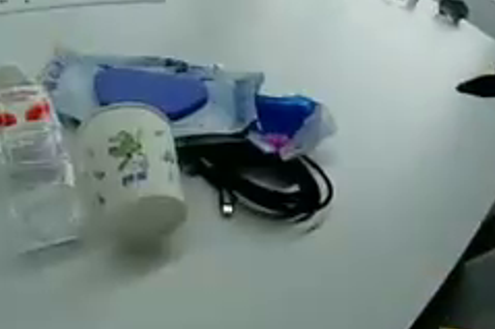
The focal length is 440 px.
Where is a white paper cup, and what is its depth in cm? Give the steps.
Location: (129, 156)
Edges: (116, 104), (144, 242)
Span in pixels = √((144 - 116)² + (242 - 104)²) = 141 px
Actual span ≈ 9.9 cm
Depth = focal length × actual span / span in pixels = 440 × 9.9 / 141 = 30.9 cm
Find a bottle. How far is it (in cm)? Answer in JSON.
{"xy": [32, 154], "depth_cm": 27.3}
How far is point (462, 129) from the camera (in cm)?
61.9
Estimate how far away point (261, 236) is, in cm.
33.3
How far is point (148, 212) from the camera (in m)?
0.27
